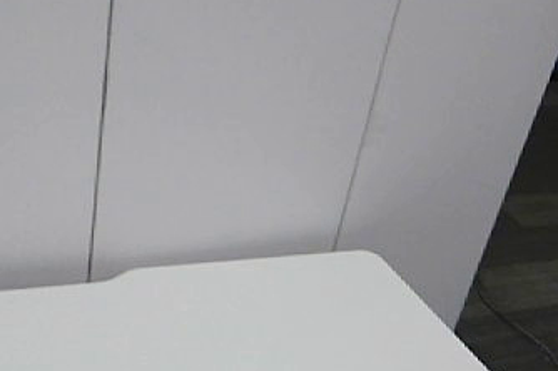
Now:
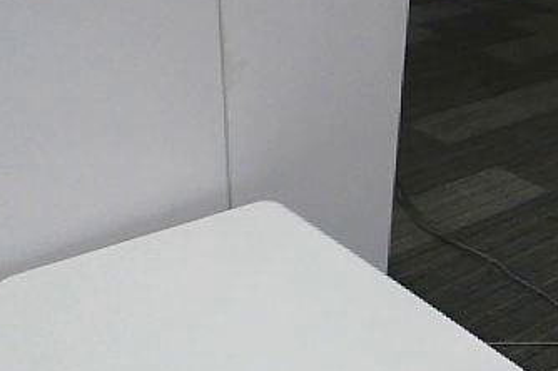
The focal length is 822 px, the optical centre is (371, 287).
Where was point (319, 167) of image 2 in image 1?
[420, 231]
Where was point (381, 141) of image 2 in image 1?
[480, 219]
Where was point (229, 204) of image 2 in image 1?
[334, 248]
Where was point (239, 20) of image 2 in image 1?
[388, 90]
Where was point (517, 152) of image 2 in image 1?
out of view
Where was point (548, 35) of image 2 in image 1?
out of view
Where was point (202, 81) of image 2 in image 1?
[343, 134]
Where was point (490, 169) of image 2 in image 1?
out of view
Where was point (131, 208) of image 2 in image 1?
[252, 230]
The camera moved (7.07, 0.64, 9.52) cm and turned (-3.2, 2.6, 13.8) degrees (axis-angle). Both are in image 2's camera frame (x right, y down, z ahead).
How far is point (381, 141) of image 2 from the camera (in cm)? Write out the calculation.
Same point in image 1: (480, 219)
Lens distortion: small
Without the rotation = (480, 219) rotated by (3.2, -2.6, -13.8) degrees = (418, 154)
Disparity in x = 418 - 381 = 37 px
Pixels from centre = 418 - 371 = 47 px
Depth = (focal length * move right - pixels from centre * move ahead) / disparity = (822 * 7.07 - 47 * 9.52) / 37 = (5811.54 - 447.44) / 37 = 5364.1 / 37 = 145.0 cm
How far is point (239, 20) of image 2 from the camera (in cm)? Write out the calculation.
Same point in image 1: (388, 90)
Lens distortion: small
Without the rotation = (388, 90) rotated by (3.2, -2.6, -13.8) degrees = (297, 47)
Disparity in x = 297 - 239 = 58 px
Pixels from centre = 297 - 371 = -74 px
Depth = (focal length * move right - pixels from centre * move ahead) / disparity = (822 * 7.07 - (-74) * 9.52) / 58 = (5811.54 - (-704.48)) / 58 = 6516.02 / 58 = 112.3 cm
